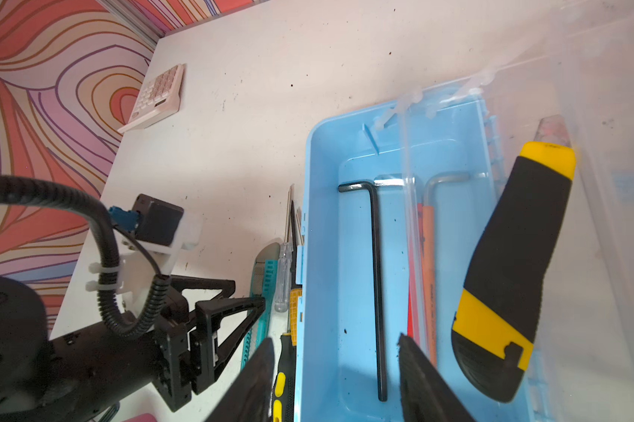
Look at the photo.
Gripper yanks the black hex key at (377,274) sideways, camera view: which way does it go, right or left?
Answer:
left
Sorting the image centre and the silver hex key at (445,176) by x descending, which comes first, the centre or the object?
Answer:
the object
